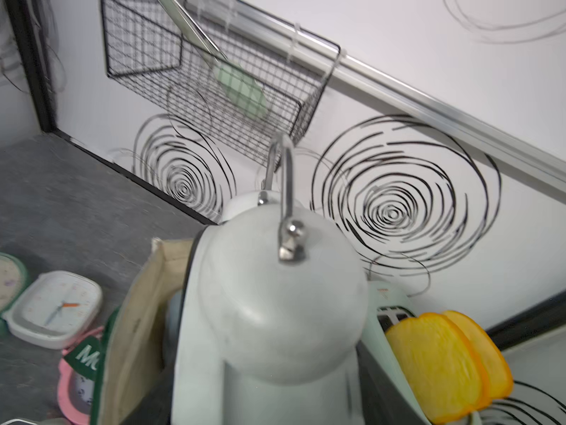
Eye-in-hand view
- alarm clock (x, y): <57, 309>
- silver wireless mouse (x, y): No silver wireless mouse in view
